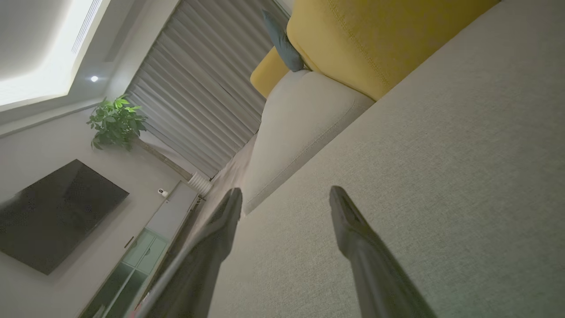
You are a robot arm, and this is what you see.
Which of point (273,176) or point (242,146) is the shorter distance from the camera? point (273,176)
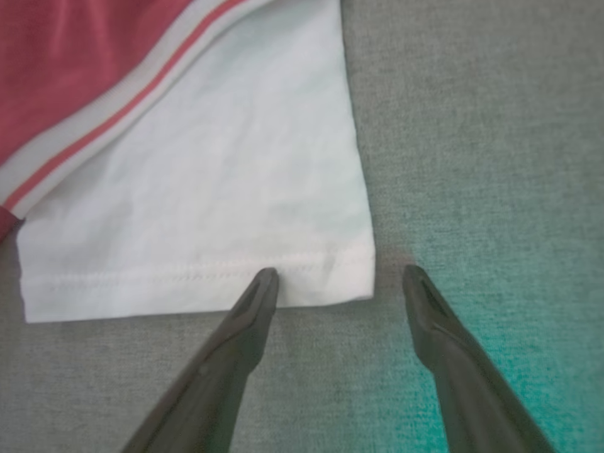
Which of point (104,67) or point (374,243) is the shorter distance from the camera? point (374,243)
